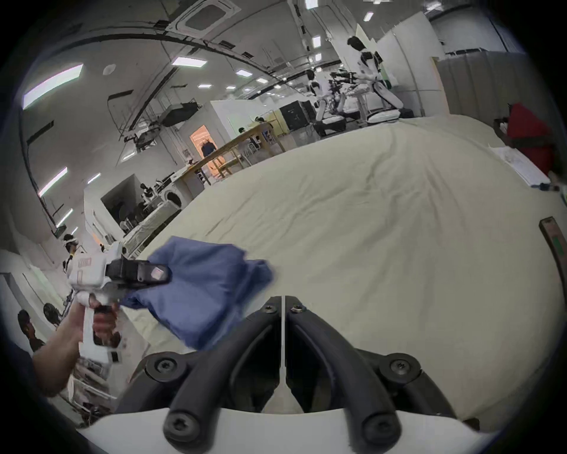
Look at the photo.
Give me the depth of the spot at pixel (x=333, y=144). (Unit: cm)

72.9cm

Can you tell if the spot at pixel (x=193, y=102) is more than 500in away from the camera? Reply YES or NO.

NO

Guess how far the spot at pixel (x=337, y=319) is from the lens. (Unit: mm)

155mm

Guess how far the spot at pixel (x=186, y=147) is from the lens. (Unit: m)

6.625m

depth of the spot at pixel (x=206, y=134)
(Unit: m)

6.306m

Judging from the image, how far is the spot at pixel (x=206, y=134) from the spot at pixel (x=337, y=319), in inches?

326.2in

